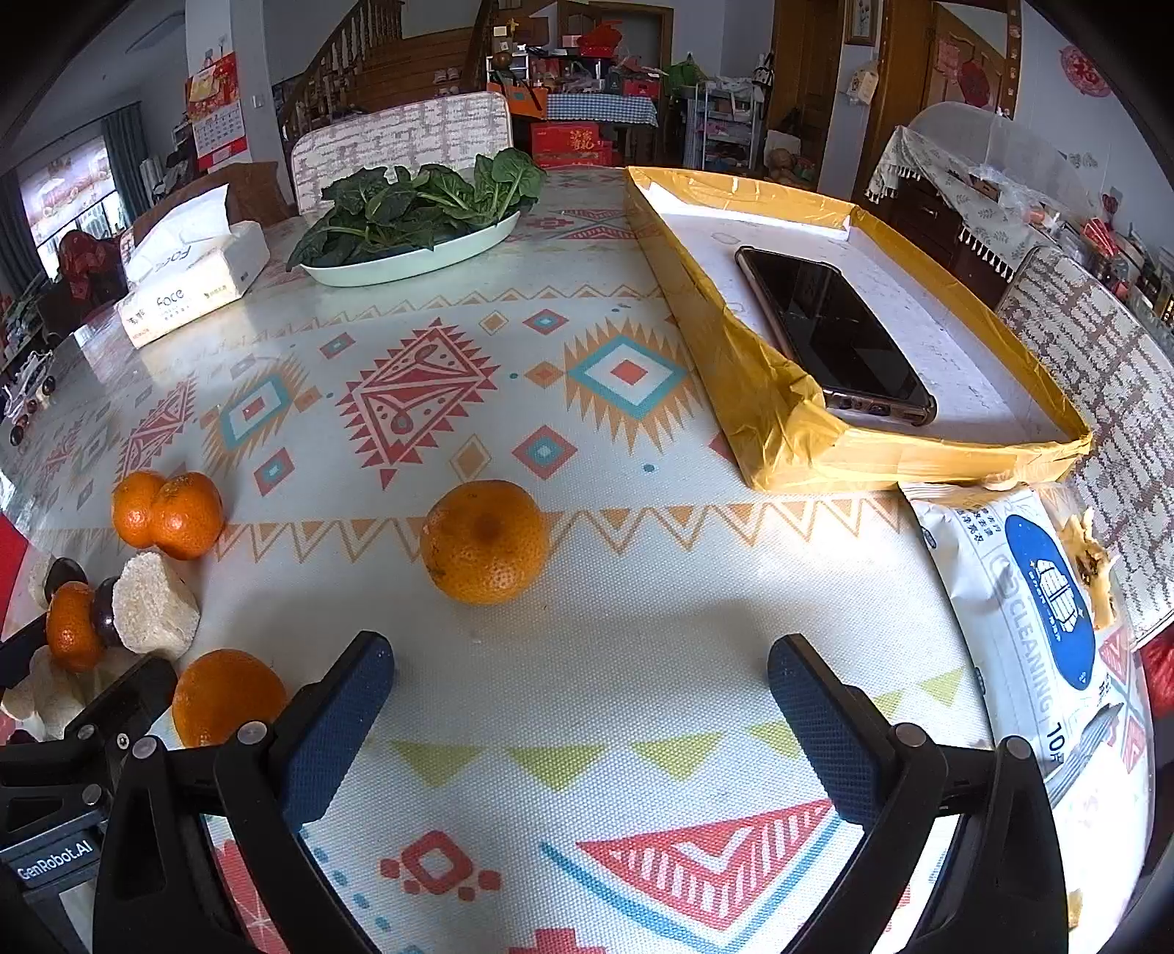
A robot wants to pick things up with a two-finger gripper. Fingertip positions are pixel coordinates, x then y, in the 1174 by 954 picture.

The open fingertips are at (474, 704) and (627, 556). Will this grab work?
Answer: No

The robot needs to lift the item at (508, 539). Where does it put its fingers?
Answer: [[401, 598], [582, 534]]

